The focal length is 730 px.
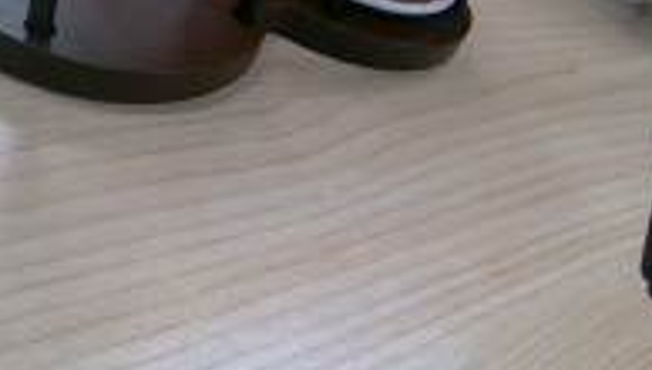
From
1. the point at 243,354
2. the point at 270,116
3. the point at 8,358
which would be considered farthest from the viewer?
the point at 270,116

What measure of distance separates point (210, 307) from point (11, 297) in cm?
3.9

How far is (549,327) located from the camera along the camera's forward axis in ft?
0.623

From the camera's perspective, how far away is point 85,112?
0.574ft

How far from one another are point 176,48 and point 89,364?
3.67 inches

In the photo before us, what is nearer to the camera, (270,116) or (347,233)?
(347,233)

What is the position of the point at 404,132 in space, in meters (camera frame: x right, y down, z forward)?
(0.023, -0.016, 0.229)

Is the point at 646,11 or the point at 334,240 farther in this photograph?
the point at 646,11

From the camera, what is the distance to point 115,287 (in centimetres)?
14.3

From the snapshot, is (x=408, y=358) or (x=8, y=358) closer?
(x=8, y=358)

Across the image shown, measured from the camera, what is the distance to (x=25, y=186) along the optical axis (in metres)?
0.150

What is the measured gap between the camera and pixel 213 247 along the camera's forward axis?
0.161 metres

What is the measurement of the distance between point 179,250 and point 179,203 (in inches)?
0.55

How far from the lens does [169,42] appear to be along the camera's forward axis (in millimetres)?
192

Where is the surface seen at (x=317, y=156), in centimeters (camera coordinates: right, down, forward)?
(-0.3, -0.8, 20.2)

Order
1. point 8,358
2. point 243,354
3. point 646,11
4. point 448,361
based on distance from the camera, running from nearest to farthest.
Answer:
point 8,358 → point 243,354 → point 448,361 → point 646,11

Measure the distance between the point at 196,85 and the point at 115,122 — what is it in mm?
27

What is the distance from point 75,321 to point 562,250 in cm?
14.0

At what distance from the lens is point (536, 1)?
36.0cm

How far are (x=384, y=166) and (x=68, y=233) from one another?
96 mm

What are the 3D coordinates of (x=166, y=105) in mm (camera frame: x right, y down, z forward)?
(-43, -21, 189)

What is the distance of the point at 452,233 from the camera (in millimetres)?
201

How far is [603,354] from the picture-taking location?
7.55 inches
